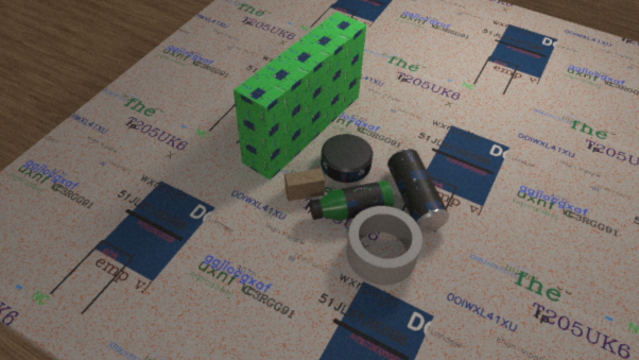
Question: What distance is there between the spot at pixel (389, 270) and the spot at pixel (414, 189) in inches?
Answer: 5.7 inches

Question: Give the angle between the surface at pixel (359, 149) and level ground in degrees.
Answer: 0°

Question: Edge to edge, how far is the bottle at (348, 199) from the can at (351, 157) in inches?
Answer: 1.1 inches

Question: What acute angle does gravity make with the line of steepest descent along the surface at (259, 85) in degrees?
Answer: 90°

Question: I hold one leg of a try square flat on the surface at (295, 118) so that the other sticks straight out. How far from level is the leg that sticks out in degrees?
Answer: 0°

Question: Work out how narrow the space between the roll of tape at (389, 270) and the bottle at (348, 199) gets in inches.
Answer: 0.3 inches

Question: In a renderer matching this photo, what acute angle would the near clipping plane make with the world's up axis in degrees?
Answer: 50°

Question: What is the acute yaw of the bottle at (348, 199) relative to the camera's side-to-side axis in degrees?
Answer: 15°

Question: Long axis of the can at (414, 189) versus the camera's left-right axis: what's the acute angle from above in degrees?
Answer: 75°

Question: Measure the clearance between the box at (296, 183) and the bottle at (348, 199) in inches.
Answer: 0.7 inches

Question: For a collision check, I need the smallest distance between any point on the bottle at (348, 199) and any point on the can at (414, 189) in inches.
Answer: 0.8 inches

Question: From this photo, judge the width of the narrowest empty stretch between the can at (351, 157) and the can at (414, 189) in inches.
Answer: 1.0 inches

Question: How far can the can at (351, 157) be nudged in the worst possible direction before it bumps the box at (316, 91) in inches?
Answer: 1.4 inches

